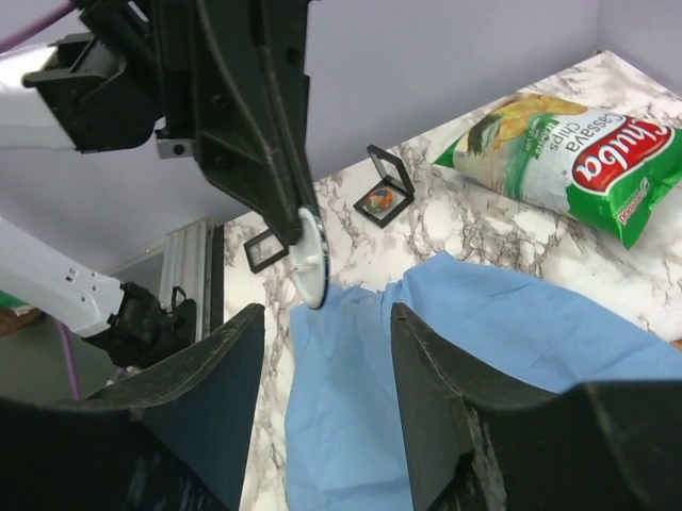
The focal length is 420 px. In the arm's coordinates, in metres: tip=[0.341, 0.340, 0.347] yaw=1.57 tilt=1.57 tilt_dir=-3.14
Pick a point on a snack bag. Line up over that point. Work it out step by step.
Snack bag: pixel (595, 165)
Going straight down, the gripper lands at: (457, 491)
Gap right in the image: about 0.209 m
Gap up in the image: about 0.275 m
Image right, in the arm's axes = (cos(yaw), sin(yaw)) = (cos(1.57), sin(1.57)) = (0.001, 1.000)
Image up, in the arm's axes = (-sin(yaw), cos(yaw)) = (-1.000, 0.001)
Move = gap right * image right + gap up * image up = 0.209 * (0.001, 1.000) + 0.275 * (-1.000, 0.001) = (-0.275, 0.209) m
Goal = tip + move = (0.341, 0.340) + (-0.275, 0.209) = (0.066, 0.549) m
Length of the move = sqrt((-0.275)^2 + 0.209^2) = 0.345 m
Lined up before the move (within 0.02 m)? 0.345 >= 0.02, so no
